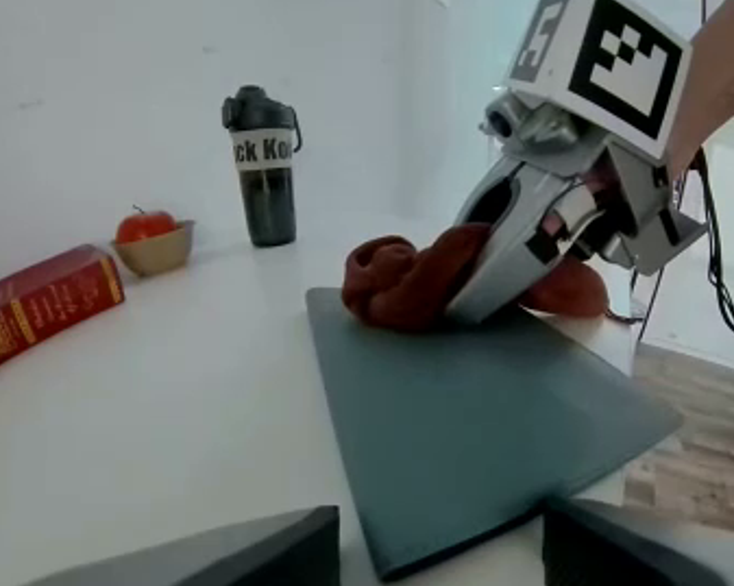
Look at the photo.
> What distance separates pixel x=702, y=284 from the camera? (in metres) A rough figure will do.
1.63
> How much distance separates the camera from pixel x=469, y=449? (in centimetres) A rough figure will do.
10
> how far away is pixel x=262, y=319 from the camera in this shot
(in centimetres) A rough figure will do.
27
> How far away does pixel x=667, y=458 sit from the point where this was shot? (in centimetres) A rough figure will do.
104
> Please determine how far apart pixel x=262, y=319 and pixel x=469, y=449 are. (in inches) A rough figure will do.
8
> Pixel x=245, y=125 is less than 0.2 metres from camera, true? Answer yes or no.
No
